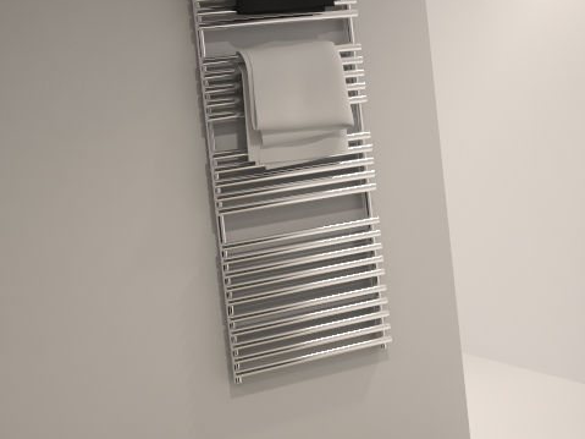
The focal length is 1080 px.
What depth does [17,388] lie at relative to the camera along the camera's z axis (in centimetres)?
250

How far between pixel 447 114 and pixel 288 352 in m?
2.49

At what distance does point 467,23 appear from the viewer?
487cm

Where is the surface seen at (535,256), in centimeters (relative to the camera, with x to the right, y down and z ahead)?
(102, 15, 476)

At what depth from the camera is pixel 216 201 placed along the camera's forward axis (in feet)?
8.82

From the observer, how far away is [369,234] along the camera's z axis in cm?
292

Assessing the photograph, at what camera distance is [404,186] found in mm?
3022

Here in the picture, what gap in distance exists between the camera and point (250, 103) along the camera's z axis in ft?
8.76

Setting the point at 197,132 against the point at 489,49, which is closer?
the point at 197,132

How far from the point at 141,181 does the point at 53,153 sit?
0.23m

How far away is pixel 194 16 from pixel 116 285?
69 centimetres

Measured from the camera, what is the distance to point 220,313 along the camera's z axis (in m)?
2.75

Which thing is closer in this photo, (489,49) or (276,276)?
(276,276)

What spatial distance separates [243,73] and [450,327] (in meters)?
0.97

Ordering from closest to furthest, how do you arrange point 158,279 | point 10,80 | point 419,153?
point 10,80 < point 158,279 < point 419,153

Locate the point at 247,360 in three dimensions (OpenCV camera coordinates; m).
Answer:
(-0.12, 0.35, 2.75)

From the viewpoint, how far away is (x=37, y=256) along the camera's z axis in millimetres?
2502

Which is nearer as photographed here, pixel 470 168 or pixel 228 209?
pixel 228 209

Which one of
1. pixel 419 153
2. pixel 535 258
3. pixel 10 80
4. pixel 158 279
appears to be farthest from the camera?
pixel 535 258

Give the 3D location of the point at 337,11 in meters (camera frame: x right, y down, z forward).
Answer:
(0.12, -0.54, 2.83)

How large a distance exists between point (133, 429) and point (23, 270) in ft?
1.59

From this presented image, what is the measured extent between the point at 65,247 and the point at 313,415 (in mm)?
826

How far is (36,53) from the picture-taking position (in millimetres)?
2469
